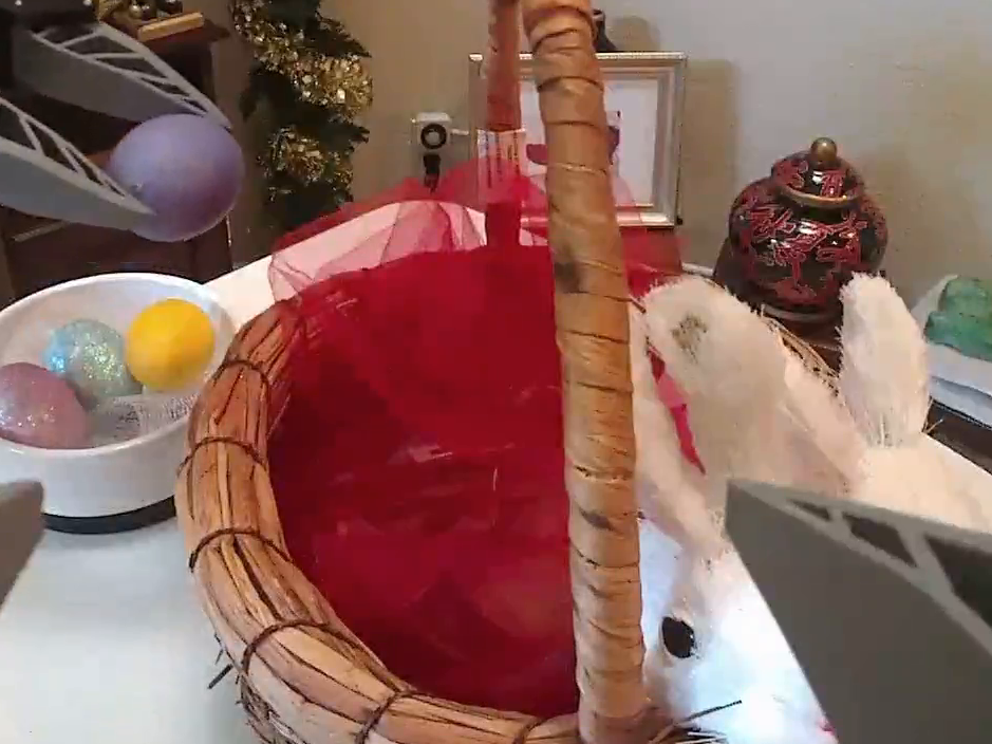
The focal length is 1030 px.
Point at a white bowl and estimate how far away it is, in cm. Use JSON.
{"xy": [116, 486], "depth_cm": 42.7}
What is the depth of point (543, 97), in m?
0.213
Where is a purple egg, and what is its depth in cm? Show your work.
Position in the image: (183, 166)
Endpoints: (154, 119), (206, 228)
Size in the image = √((206 - 154)² + (228 - 119)²) = 121 px
Physical size ≈ 4.0 cm
Depth = focal length · physical size / size in the image = 1030 · 4.0 / 121 = 34.0 cm
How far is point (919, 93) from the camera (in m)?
1.426
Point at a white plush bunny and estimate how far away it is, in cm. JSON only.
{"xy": [727, 654], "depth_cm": 20.7}
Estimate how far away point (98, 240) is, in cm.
128.2
